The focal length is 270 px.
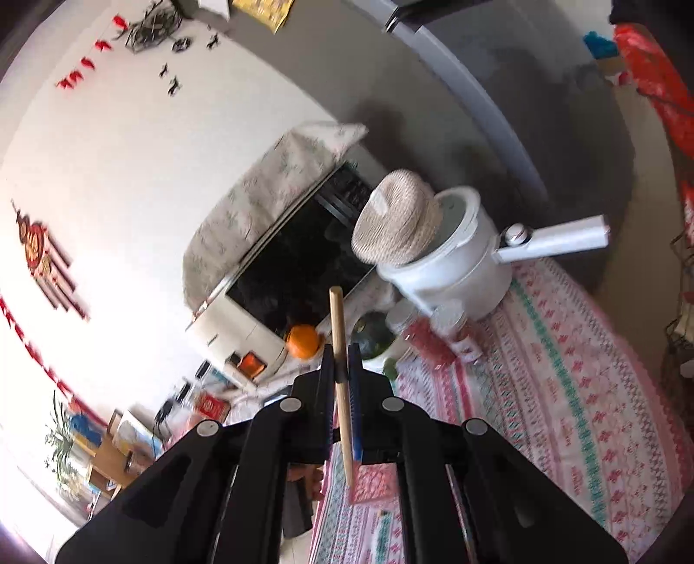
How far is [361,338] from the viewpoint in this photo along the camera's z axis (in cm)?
55.7

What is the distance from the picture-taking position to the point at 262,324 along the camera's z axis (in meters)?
0.676

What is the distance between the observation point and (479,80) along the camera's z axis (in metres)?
0.300

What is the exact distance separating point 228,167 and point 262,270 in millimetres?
491

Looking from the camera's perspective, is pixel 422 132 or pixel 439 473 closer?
pixel 439 473

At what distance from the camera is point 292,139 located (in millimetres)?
550

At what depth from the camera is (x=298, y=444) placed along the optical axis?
0.215ft

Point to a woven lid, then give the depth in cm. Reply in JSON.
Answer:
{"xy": [399, 221], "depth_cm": 39.5}

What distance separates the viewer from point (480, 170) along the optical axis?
0.500 meters

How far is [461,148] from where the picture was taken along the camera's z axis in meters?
0.490

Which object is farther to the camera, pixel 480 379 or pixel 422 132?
pixel 422 132

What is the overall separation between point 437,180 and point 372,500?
2.469ft

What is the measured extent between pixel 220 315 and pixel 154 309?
1.580 ft

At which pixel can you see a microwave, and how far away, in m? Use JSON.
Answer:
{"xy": [299, 265], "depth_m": 0.655}

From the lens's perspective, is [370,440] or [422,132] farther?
[422,132]

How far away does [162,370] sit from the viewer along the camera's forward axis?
1.003 metres

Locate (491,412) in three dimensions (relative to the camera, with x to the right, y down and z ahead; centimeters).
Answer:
(22.2, 18.7, 32.3)

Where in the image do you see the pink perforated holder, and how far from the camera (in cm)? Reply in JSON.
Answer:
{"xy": [373, 482], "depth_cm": 28.9}

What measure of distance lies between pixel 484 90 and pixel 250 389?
91.3 cm

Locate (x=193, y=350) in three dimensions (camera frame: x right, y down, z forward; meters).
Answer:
(-0.641, 0.272, 1.000)

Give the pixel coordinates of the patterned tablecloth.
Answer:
[563,391]

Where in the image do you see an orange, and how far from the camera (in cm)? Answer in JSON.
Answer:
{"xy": [303, 340], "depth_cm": 58.4}
